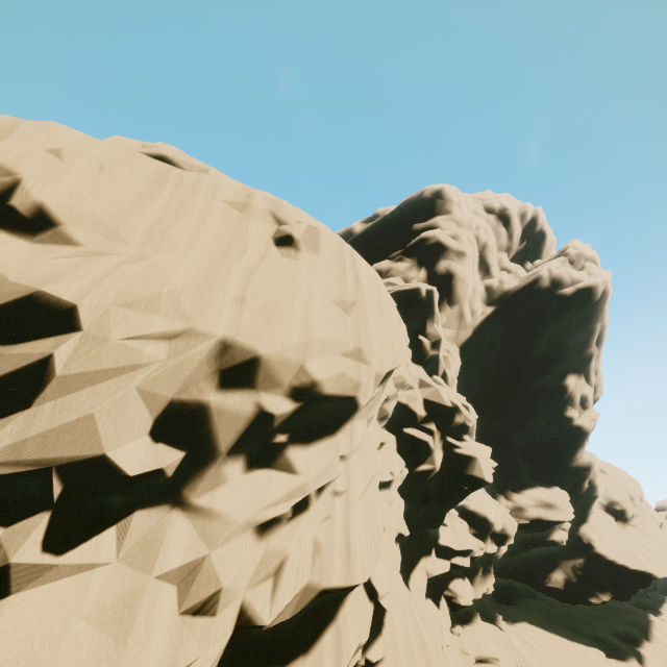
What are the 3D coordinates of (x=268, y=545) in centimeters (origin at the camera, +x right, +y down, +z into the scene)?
(-120, 389, 612)

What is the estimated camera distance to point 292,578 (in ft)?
19.5

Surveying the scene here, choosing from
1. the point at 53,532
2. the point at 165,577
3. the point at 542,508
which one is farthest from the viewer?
the point at 542,508

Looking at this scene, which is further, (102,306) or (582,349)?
(582,349)

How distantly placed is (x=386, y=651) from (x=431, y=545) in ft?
30.1

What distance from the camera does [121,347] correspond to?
500cm

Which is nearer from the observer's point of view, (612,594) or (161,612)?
(161,612)

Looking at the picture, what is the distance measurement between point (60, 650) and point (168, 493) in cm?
197

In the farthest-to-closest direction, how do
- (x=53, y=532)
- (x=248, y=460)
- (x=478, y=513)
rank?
(x=478, y=513)
(x=248, y=460)
(x=53, y=532)

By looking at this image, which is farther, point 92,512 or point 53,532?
point 92,512

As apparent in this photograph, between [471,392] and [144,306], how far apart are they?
91.3ft

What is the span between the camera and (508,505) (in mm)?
26922

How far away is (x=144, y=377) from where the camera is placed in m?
5.11

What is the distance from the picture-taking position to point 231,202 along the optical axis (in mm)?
9625

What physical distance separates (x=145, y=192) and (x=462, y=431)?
15.7m

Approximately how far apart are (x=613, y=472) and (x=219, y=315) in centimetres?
5017

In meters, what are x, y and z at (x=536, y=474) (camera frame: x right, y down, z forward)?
(18.79, 13.09, 30.91)

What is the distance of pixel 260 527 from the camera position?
5902 millimetres

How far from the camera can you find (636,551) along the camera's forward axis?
29453 millimetres

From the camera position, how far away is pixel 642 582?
91.9 feet

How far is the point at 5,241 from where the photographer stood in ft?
19.6

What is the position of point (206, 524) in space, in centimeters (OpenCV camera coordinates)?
(-207, 313, 545)

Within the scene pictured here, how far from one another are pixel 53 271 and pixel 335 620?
8.85 metres
